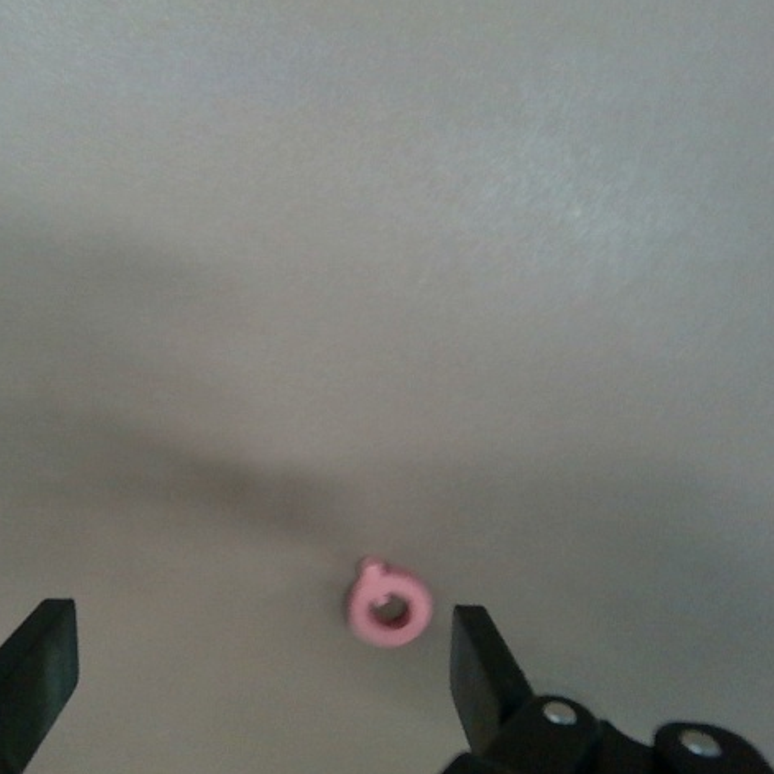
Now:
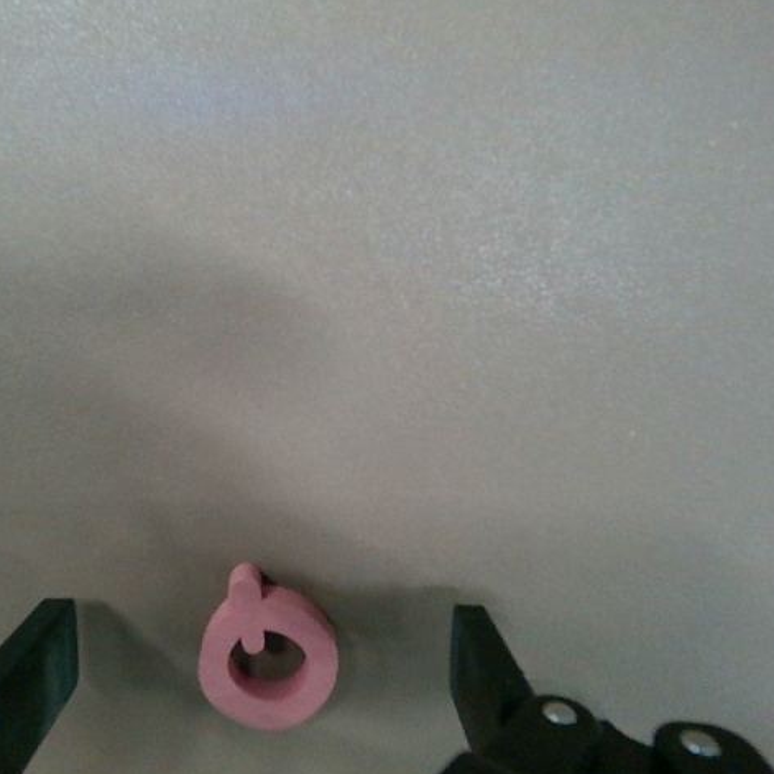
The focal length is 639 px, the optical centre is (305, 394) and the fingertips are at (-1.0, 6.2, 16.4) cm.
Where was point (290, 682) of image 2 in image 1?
[398, 621]
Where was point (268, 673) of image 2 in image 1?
[389, 616]
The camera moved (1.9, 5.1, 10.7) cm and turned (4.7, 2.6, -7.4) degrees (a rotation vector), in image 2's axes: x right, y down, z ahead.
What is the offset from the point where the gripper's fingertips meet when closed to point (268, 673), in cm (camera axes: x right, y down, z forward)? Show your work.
Same point in image 1: (389, 616)
Lens distortion: small
With the camera's turn undone = (389, 616) rotated by (-4.7, -2.6, 7.4) degrees = (328, 683)
Disparity in x = 328 − 268 = 60 px
Pixels from centre = 328 − 305 = 23 px
Depth = (focal length × move right − pixels from centre × move ahead) / disparity = (639 × 1.9 − 23 × 10.7) / 60 = (1214.1 − 246.1) / 60 = 968 / 60 = 16.1 cm
Right of the camera = (x − centre x) × depth / focal length = (268 − 305) × 16.1 / 639 = -0.9 cm
Down from the camera = (y − centre y) × depth / focal length = (673 − 394) × 16.1 / 639 = 7.0 cm
From the fingertips = (right, down, depth) − fingertips = (-0.9, 7.0, 16.1) − (-1.0, 6.2, 16.4) = (0.1, 0.8, -0.3) cm
Would closing now pinch that exact spot? yes
